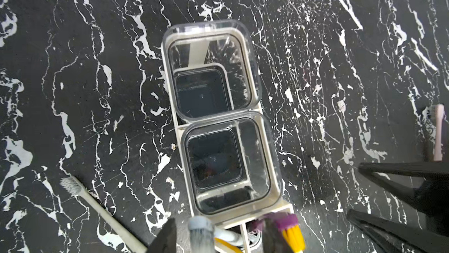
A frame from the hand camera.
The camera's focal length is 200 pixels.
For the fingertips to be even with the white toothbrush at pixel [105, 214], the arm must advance 9cm.
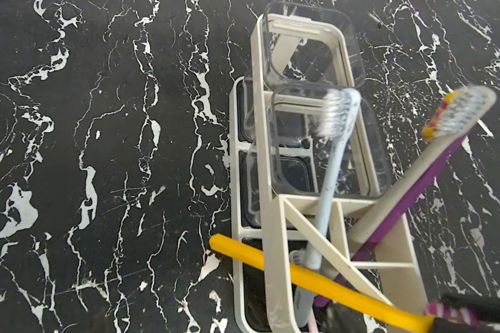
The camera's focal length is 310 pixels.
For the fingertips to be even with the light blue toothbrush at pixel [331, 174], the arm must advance 8cm.
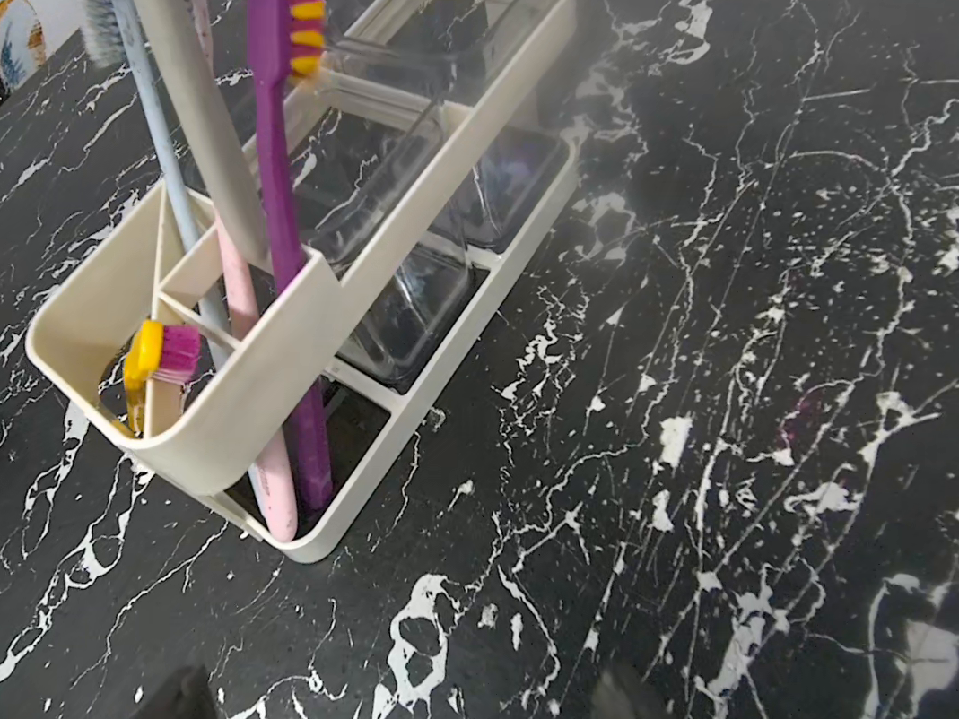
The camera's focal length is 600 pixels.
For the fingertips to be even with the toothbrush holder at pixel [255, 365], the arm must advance 9cm.
